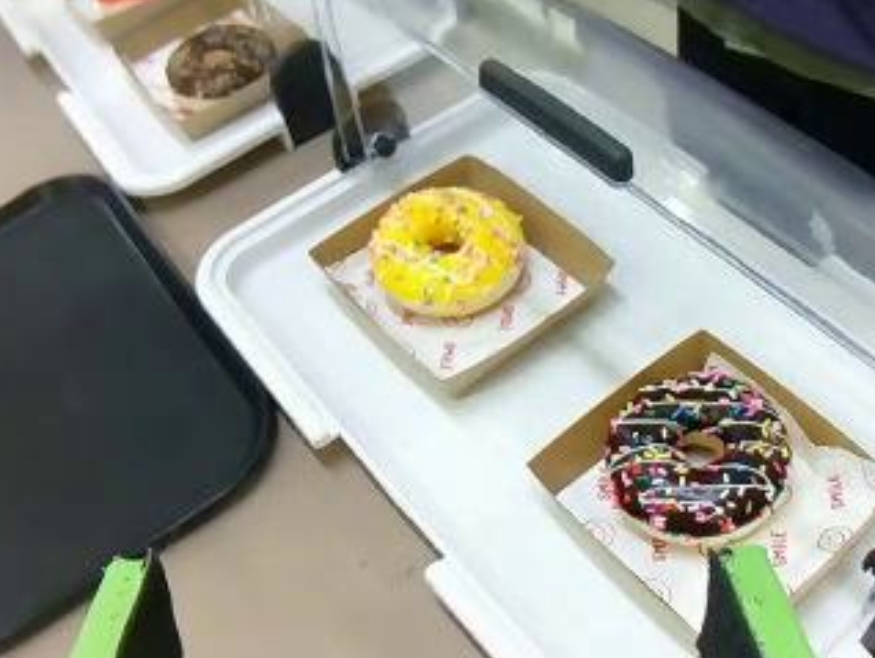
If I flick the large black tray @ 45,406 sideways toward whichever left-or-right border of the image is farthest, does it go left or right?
Right.
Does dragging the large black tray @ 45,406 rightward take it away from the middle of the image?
No.
